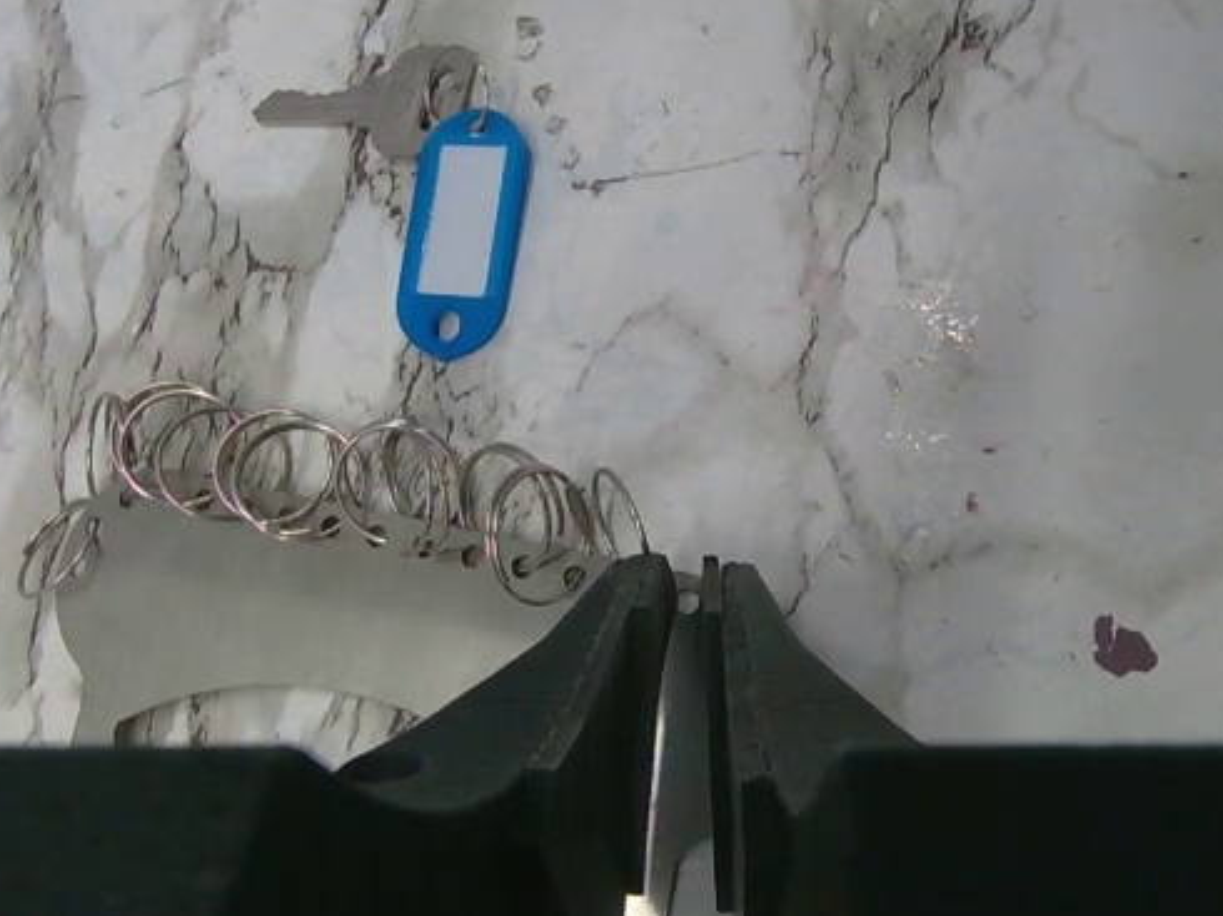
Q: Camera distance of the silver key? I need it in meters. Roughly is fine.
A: Roughly 0.20 meters from the viewpoint.
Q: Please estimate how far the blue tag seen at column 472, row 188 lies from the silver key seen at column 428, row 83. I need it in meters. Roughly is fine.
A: They're about 0.03 meters apart.
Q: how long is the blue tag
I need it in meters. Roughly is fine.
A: It's 0.05 meters long.
